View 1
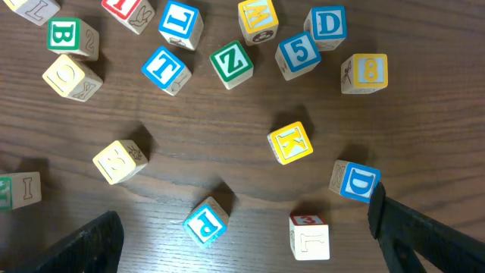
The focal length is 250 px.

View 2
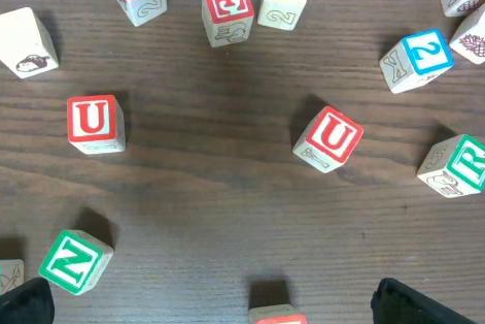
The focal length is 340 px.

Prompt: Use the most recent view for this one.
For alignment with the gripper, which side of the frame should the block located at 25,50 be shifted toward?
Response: right

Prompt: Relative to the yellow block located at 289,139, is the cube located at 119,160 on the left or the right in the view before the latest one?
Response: left

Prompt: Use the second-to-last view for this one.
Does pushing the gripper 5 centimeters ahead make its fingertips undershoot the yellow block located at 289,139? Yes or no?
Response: yes

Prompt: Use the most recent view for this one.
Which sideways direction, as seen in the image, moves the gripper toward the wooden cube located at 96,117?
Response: left

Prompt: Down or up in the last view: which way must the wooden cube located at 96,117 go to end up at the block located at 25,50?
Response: up

